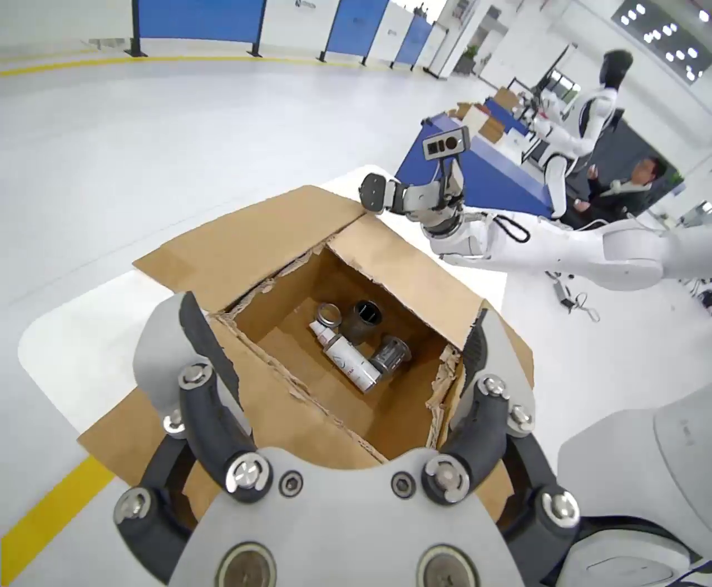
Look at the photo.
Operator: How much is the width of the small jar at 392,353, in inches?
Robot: 1.8
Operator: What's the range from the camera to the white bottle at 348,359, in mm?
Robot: 406
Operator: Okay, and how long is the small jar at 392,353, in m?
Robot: 0.067
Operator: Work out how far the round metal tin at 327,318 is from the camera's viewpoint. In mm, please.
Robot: 454
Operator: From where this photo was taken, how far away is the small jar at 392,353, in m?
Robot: 0.433
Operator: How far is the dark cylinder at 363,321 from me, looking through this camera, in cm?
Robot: 40.4
